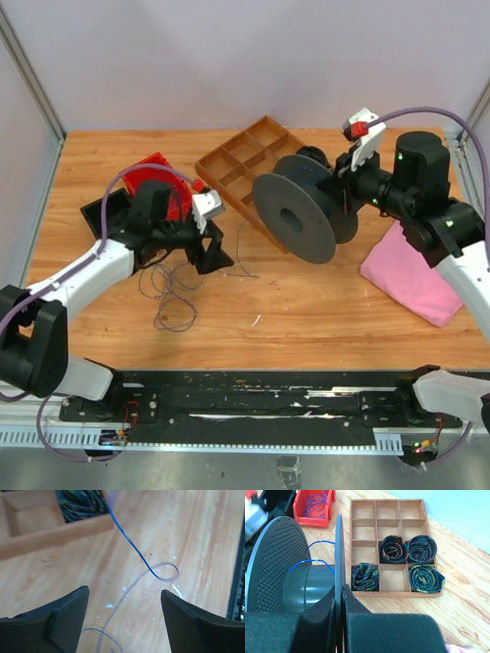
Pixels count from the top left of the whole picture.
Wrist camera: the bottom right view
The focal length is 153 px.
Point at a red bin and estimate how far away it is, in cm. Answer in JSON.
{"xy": [306, 517], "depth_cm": 58.4}
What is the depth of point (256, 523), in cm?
25.4
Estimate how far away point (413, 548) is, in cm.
47.7
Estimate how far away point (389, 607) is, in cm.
45.5
